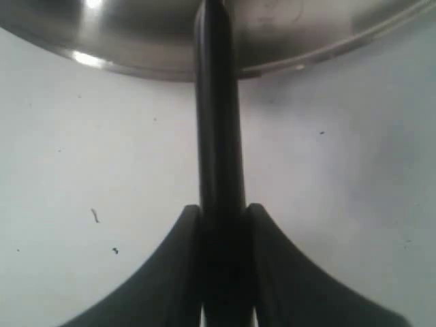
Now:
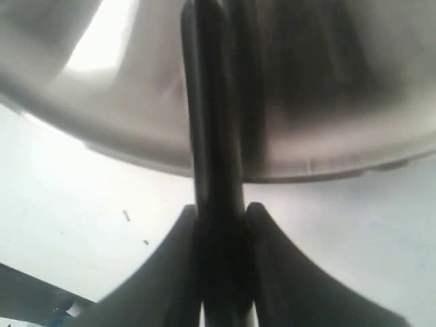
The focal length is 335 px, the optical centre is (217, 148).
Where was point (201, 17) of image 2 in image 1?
out of view
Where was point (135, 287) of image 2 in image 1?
on the gripper
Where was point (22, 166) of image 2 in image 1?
out of view
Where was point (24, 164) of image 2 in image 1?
out of view
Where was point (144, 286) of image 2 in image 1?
on the gripper
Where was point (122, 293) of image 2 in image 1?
on the gripper
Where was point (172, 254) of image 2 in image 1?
on the gripper
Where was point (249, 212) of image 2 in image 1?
on the gripper
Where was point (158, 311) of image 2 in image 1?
on the gripper
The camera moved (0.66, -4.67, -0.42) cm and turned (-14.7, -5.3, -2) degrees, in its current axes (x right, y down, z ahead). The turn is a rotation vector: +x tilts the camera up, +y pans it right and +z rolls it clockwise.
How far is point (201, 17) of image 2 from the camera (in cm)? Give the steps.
Same point in image 1: out of view, so can't triangulate
Estimated depth ≈ 10.3 cm
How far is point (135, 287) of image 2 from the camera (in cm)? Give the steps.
Same point in image 1: it moves with the camera, so can't triangulate
Estimated depth ≈ 7.6 cm
